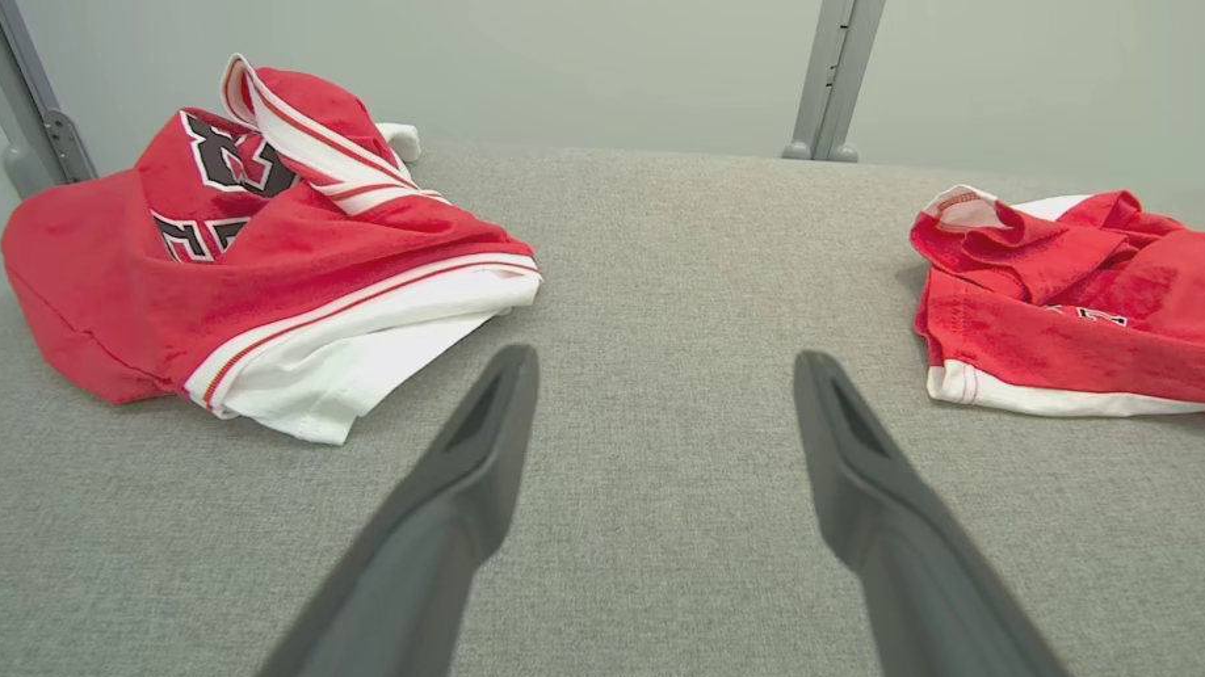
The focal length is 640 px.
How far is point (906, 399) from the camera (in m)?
0.303
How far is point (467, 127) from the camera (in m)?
0.849
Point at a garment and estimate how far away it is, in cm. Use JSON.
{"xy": [247, 276], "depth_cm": 26.1}
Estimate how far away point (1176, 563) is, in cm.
25.4
